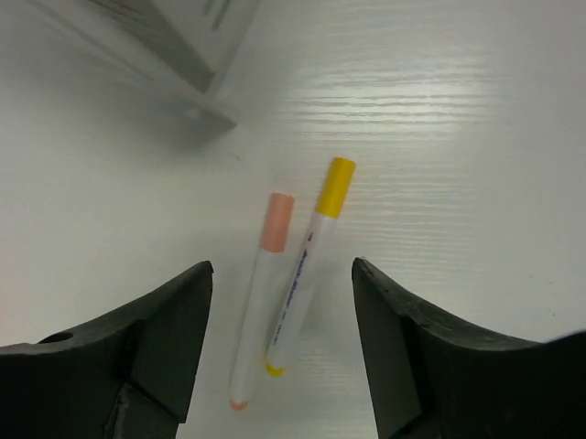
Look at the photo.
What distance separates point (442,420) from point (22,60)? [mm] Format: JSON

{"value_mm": 251}

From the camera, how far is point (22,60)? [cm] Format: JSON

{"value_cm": 19.5}

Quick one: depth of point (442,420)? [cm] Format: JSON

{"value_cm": 6.4}

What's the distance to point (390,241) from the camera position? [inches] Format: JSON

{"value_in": 7.5}

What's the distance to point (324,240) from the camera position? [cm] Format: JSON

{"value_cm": 19.2}

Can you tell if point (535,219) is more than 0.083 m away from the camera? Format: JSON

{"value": true}

